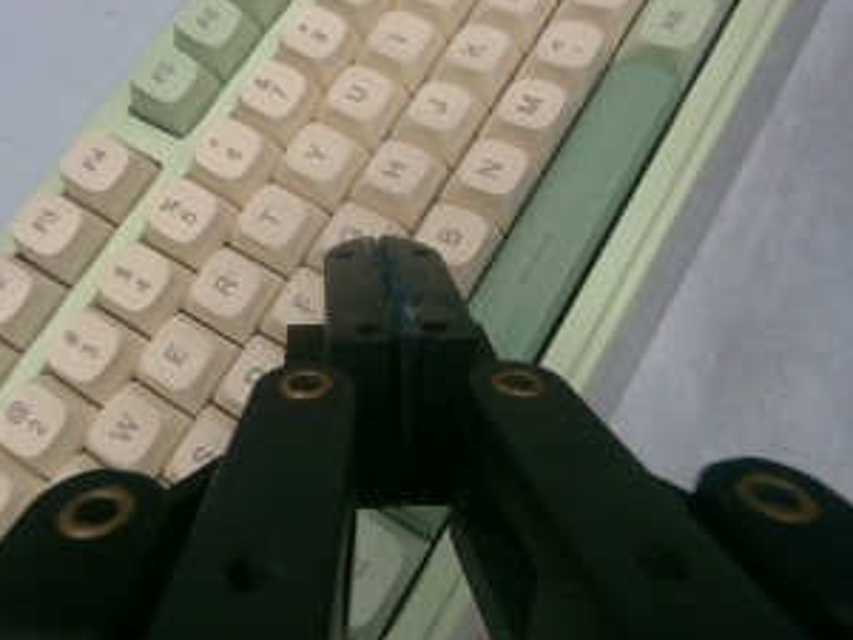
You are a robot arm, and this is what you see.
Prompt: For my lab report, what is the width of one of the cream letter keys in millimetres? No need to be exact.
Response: 18 mm.

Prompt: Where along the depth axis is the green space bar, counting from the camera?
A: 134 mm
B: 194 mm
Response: A

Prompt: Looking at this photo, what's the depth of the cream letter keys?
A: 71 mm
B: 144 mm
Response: B

